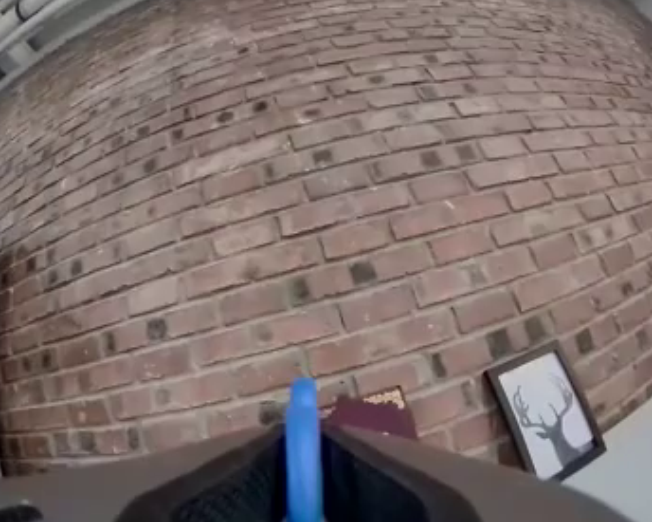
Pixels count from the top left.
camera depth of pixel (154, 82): 25.8 inches
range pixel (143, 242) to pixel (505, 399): 27.2 inches
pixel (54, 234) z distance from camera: 20.2 inches
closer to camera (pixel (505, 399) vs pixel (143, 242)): pixel (505, 399)
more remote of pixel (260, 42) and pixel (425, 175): pixel (260, 42)
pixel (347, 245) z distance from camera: 19.0 inches
